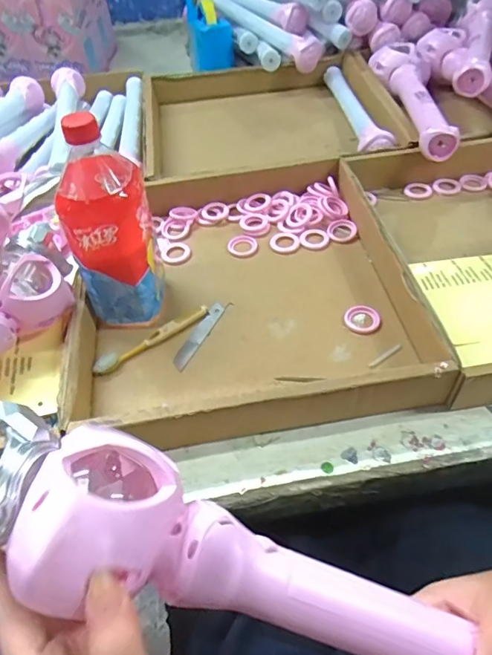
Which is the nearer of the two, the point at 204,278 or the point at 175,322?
the point at 175,322

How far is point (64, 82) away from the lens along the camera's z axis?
0.816m

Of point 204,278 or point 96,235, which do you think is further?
point 204,278

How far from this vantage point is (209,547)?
0.250 meters

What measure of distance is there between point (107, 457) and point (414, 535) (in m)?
0.365

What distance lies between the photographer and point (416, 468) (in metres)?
0.433

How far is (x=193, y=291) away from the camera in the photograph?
588 mm

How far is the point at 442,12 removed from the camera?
0.979 meters

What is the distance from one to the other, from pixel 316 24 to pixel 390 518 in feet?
2.716

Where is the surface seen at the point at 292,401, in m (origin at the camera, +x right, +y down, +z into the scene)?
(0.040, 0.064, 0.425)

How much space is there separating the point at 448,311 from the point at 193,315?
10.84 inches

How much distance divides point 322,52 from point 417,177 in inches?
13.19

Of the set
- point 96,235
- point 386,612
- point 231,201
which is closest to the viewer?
point 386,612

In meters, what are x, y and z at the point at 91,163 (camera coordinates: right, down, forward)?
(-0.138, -0.148, 0.443)

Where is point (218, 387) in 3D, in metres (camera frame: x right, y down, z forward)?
(-0.028, 0.060, 0.491)

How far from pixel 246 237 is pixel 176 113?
36.9cm

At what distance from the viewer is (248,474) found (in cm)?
43.6

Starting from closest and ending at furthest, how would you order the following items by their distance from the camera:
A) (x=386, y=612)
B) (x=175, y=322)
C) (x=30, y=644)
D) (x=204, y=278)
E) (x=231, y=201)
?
(x=30, y=644) → (x=386, y=612) → (x=175, y=322) → (x=204, y=278) → (x=231, y=201)

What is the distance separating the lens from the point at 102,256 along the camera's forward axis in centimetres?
47.2

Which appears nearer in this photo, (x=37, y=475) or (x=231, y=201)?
(x=37, y=475)

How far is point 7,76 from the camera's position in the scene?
3.154 feet

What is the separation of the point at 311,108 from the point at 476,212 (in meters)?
0.350

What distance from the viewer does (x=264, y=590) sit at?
261 mm
